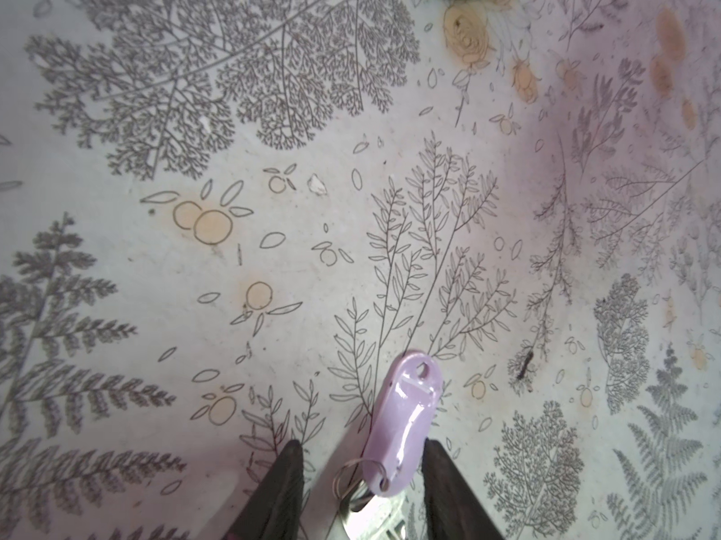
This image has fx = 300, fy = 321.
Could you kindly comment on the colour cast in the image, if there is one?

Yes, a pinkish-purple tint towards the upper right.

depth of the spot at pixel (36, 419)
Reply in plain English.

0.075 metres.

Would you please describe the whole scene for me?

A glossy lilac tag-like object with a metal ring and a shiny metal piece lies on a pale surface printed with grey ferns, leafy sprigs and small orange-tinted circles. Two dark gripper fingers reach in from the bottom edge, on either side of the object.

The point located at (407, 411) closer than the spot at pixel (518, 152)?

Yes

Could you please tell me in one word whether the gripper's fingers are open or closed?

Open

